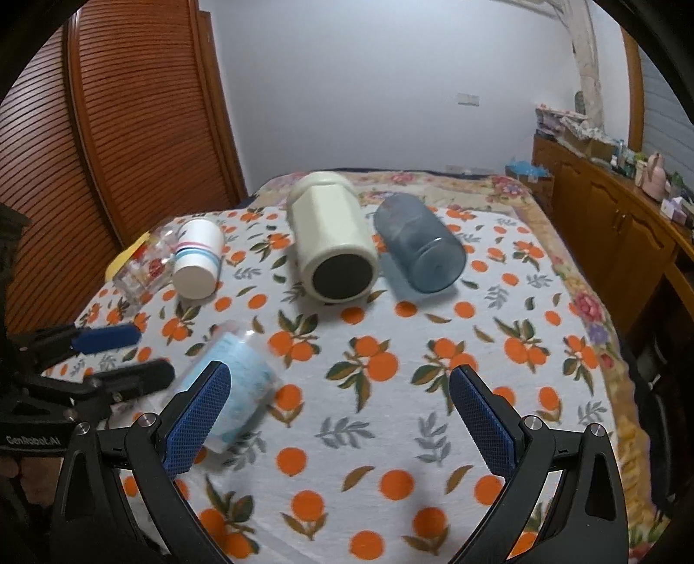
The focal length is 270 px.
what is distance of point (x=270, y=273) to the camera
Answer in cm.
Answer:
I'd say 30.0 centimeters.
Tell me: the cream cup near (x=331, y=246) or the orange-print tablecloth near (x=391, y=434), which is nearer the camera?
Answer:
The orange-print tablecloth is closest.
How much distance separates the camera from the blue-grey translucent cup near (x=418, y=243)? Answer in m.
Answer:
0.225 meters from the camera.
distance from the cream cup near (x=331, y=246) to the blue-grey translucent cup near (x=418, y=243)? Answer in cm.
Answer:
It comes to 7.7 centimeters.
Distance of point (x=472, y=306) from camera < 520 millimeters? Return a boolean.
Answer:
true
